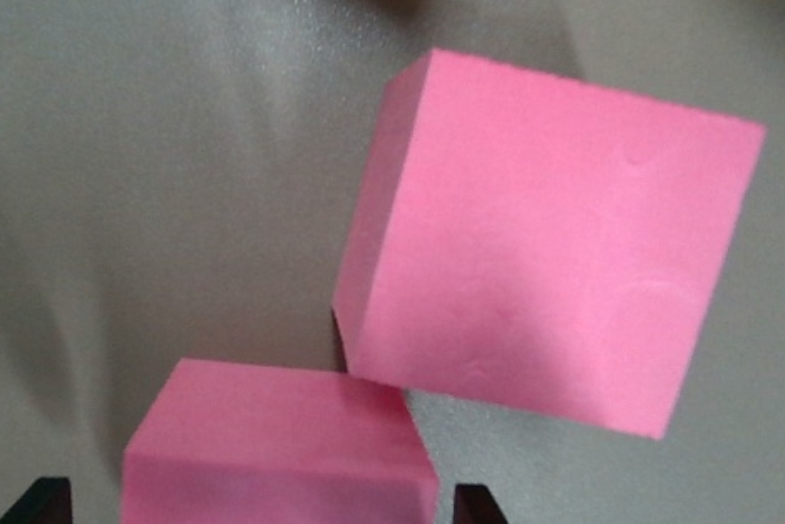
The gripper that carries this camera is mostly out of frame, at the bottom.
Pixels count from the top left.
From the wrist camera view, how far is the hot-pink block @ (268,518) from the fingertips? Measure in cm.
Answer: 4.5 centimetres in a straight line.
